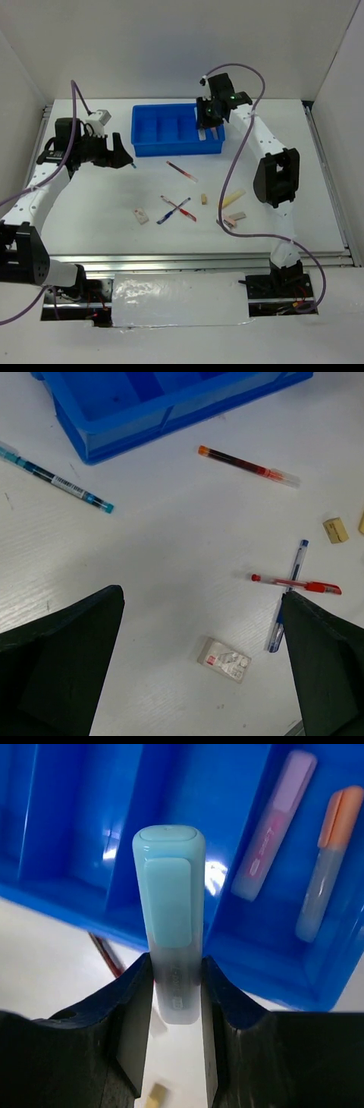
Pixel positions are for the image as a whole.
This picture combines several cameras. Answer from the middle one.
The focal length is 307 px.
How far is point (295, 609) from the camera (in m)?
0.125
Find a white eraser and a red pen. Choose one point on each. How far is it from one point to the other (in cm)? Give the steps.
White eraser: pixel (224, 659), depth ≈ 33.4 cm
Red pen: pixel (248, 465), depth ≈ 36.9 cm
Gap across the image ≈ 22.4 cm
Depth gap = 36.9 − 33.4 = 3.5 cm
Straight-line distance = √(gap across the image² + depth gap²) = √(22.4² + 3.5²) = 22.7 cm
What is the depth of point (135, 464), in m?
0.323
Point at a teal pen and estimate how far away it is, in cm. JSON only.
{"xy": [49, 477], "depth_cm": 28.3}
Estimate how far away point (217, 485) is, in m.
0.358
